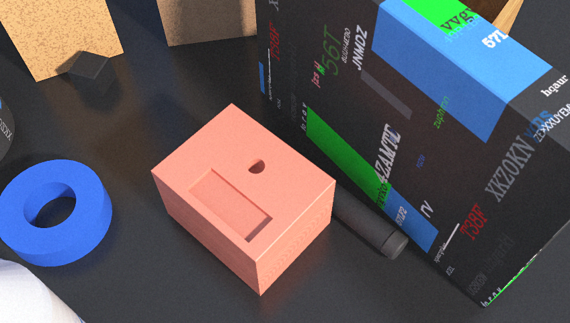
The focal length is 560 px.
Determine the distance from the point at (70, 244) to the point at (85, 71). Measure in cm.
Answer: 13.3
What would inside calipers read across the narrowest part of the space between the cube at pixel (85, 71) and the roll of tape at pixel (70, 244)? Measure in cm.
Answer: 6.6
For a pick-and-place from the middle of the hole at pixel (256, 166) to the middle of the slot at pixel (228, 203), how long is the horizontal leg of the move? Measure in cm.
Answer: 2.8
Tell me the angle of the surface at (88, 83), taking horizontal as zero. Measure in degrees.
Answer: 90
